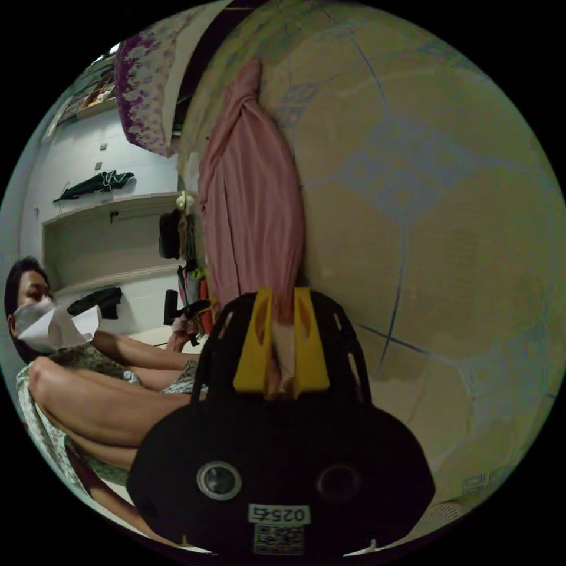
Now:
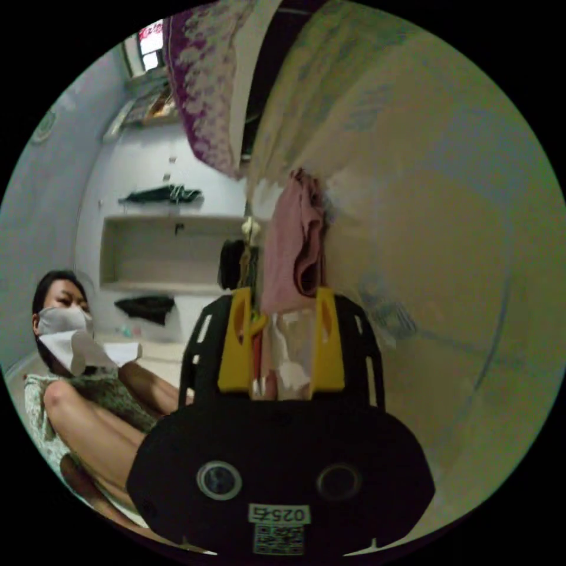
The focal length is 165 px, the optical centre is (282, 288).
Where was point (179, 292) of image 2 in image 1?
[123, 281]
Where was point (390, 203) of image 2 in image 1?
[250, 168]
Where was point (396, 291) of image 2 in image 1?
[253, 211]
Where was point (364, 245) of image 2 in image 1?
[242, 193]
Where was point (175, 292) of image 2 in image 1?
[119, 282]
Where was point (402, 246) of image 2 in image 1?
[254, 188]
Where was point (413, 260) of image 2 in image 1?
[257, 194]
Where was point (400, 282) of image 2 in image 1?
[254, 206]
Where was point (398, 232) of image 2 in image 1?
[253, 182]
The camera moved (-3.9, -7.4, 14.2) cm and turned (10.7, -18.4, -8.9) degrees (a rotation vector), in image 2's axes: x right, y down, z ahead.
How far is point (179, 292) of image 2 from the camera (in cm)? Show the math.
Match in image 1: (123, 281)
Lens distortion: too large to triangulate
Depth: about 234.5 cm
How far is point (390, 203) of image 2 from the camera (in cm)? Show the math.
Match in image 1: (250, 168)
Lens distortion: too large to triangulate
Depth: about 11.4 cm
